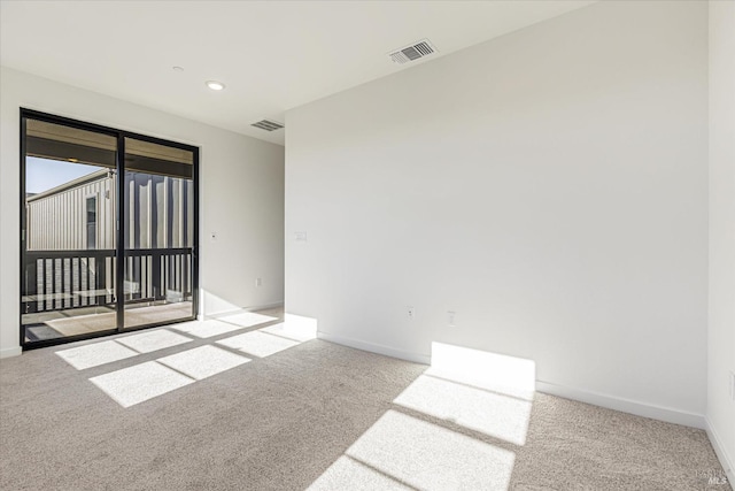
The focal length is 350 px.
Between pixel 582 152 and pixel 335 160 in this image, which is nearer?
pixel 582 152

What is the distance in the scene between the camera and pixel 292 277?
13.9 ft

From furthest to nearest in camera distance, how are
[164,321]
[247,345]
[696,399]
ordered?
[164,321] → [247,345] → [696,399]

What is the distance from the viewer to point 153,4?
235 cm

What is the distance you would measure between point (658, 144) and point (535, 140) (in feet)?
2.34

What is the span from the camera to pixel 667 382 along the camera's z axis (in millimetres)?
2141

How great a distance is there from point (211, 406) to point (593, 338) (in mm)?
2613

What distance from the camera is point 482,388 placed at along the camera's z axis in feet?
8.73

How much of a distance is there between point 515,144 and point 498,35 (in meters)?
0.87

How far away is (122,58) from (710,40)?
426 centimetres

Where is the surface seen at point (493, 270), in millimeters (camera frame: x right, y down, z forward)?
(998, 201, 2779)

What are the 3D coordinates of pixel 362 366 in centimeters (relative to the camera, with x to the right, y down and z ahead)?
(-5, 108, 313)

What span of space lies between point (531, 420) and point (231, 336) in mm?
3185

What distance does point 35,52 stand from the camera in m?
2.97

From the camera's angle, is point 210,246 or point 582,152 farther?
point 210,246

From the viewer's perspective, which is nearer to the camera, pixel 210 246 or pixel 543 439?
pixel 543 439

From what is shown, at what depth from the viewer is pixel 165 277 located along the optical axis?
4.66 metres

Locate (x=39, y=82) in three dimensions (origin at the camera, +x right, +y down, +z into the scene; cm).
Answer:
(-322, -160, 344)

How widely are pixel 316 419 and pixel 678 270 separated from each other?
239 centimetres

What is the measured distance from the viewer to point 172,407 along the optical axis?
232 centimetres

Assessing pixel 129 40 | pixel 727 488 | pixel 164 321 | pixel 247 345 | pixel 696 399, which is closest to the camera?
pixel 727 488

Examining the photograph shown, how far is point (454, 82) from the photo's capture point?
2980 mm

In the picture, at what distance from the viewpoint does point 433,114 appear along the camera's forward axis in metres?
3.09
